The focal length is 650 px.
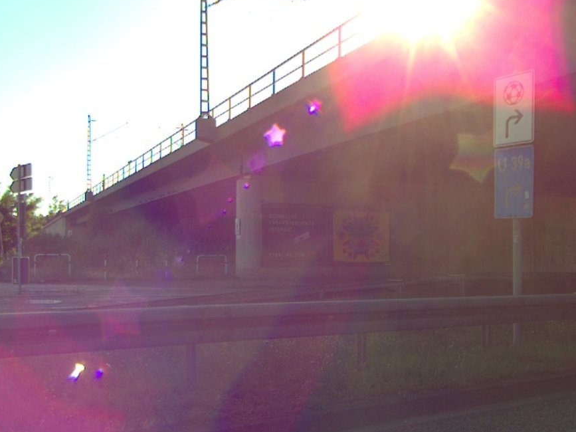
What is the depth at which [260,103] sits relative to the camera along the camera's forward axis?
971 inches

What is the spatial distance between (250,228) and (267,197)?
1.58 meters

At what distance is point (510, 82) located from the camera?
30.1 feet

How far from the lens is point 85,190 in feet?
224

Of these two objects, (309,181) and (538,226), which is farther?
(538,226)

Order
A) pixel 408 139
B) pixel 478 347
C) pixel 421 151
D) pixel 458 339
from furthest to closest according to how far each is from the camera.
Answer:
pixel 421 151, pixel 408 139, pixel 458 339, pixel 478 347

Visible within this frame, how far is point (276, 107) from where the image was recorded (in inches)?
1010

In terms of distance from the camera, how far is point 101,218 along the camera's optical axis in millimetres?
67354

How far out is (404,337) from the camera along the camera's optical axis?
8.82 m

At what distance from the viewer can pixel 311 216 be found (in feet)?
107

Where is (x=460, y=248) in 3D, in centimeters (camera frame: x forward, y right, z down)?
(3788, 941, 174)

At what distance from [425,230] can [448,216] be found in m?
1.86

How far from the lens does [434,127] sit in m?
21.7

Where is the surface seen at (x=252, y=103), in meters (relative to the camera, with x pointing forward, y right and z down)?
(25.42, -1.43, -4.18)

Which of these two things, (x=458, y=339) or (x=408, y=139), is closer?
(x=458, y=339)

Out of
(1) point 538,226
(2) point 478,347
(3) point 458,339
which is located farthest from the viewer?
(1) point 538,226

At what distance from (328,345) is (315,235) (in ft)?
81.3

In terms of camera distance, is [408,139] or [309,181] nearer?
[408,139]

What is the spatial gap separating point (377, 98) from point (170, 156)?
59.5ft

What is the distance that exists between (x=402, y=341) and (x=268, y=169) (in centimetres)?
2415

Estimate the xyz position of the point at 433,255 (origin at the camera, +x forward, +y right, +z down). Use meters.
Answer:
(36.73, 7.72, 2.08)

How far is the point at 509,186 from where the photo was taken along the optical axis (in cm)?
4031

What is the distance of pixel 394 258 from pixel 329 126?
12623 mm
